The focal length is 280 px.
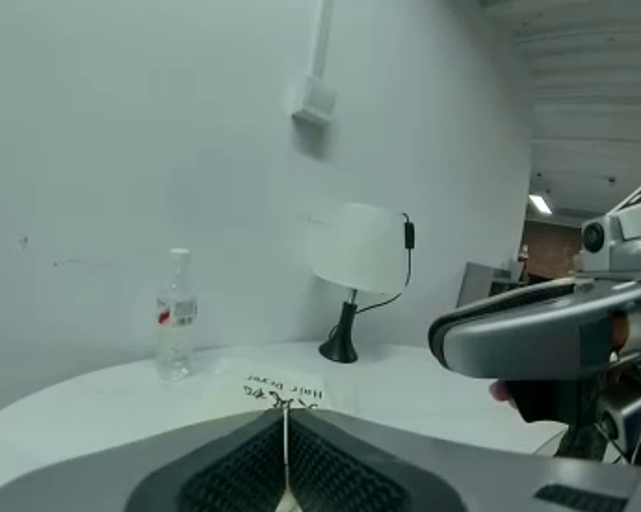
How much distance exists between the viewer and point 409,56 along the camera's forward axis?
2.661 ft

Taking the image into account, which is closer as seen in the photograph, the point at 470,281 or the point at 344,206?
the point at 344,206

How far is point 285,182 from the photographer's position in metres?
0.61

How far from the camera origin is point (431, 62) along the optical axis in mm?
891

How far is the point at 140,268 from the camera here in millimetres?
447

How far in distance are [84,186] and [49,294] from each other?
197mm

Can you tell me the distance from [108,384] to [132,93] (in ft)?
1.64

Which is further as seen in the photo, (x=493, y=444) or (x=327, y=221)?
(x=327, y=221)

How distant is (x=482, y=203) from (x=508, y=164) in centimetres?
47.0

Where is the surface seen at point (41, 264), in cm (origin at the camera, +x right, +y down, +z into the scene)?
(-45.8, 0.6, 33.2)

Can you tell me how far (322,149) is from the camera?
25.89 inches

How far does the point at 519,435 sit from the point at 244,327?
0.61 meters

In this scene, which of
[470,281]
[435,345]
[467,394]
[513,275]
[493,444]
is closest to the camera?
[435,345]

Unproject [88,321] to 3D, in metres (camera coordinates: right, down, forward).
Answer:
(-0.414, 0.115, 0.392)

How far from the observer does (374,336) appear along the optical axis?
89.9 cm

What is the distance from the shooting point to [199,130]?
18.78 inches

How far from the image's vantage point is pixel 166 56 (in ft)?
1.34

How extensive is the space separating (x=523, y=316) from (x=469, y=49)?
4.853 feet

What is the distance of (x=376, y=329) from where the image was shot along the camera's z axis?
0.90 metres

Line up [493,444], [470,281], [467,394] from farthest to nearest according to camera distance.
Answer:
[470,281] > [467,394] > [493,444]

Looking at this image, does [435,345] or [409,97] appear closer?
[435,345]

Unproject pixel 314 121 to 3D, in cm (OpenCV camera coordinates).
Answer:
(-0.8, -30.9, 61.4)

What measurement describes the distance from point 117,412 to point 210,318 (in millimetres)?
273
